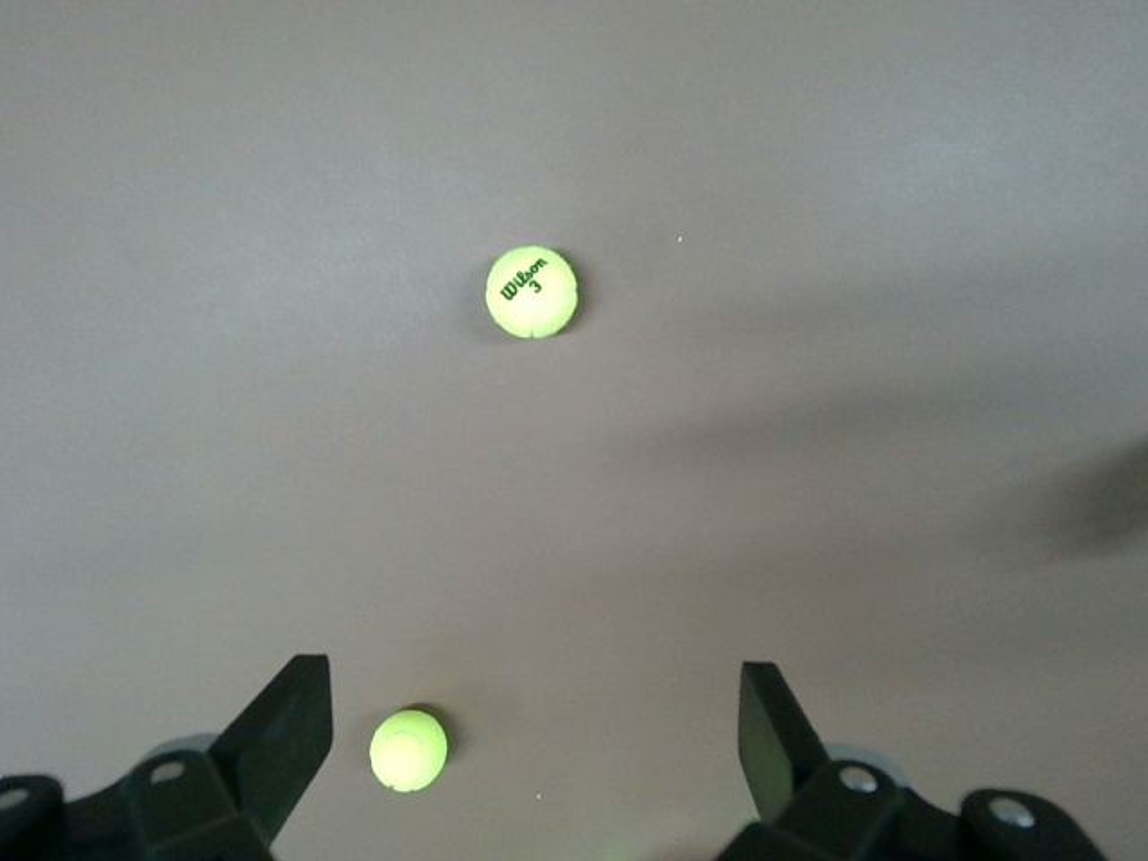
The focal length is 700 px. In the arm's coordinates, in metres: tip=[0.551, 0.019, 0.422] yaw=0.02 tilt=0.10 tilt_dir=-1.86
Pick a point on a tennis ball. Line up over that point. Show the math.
Tennis ball: at (531, 286)
Where the gripper would land: (583, 417)
Offset right in the image: about -0.034 m
Offset up in the image: about 0.107 m
Image right, in the arm's axes = (cos(yaw), sin(yaw)) = (cos(0.02), sin(0.02)) = (1.000, 0.020)
Image up, in the arm's axes = (-sin(yaw), cos(yaw)) = (-0.020, 1.000)
Move = offset right * image right + offset up * image up = -0.034 * (1.000, 0.020) + 0.107 * (-0.020, 1.000) = (-0.036, 0.106) m
Target = tip + move = (0.551, 0.019) + (-0.036, 0.106) = (0.515, 0.125) m
Distance to move = sqrt((-0.036)^2 + 0.106^2) = 0.112 m
Lined up before the move (within 0.02 m)? 0.112 >= 0.02, so no
